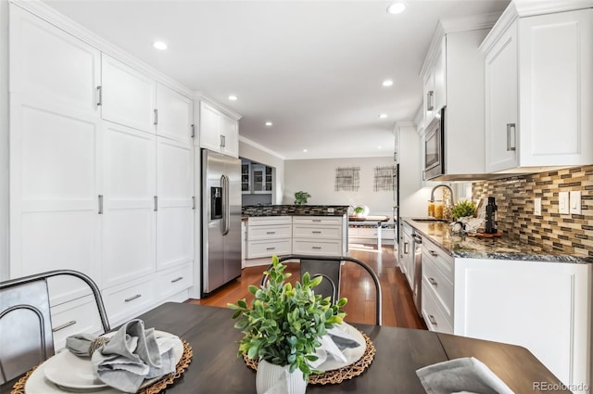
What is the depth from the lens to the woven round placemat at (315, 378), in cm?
74.6
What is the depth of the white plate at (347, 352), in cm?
82.0
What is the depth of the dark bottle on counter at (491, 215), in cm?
223.2
